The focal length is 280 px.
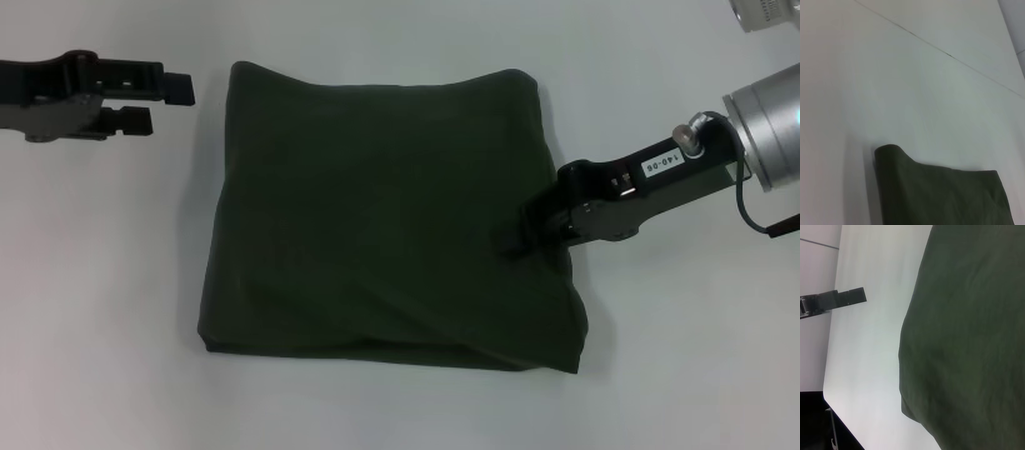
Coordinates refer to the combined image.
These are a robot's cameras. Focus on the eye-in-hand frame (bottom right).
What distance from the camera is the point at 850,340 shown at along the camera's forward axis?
643mm

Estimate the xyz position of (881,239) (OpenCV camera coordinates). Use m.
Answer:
(-0.057, -0.183, 0.534)

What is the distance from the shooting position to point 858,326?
608mm

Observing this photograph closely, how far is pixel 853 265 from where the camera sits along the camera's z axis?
0.66 meters

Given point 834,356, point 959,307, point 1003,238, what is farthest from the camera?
point 834,356

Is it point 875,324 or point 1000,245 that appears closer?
point 1000,245

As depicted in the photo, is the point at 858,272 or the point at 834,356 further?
the point at 834,356

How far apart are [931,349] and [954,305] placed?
0.208ft

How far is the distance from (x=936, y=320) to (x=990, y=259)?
0.10 meters

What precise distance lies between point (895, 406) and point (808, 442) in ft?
5.62

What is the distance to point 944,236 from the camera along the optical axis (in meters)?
0.36

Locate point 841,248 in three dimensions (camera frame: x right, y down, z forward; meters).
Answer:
(-0.182, -0.230, 0.747)

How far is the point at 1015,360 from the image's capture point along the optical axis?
10.09 inches

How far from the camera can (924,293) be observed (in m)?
0.38

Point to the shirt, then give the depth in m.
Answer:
(988, 337), 0.284 m

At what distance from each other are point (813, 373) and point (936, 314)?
1.922 ft

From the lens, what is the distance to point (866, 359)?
55.4 centimetres

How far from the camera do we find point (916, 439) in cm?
38.7
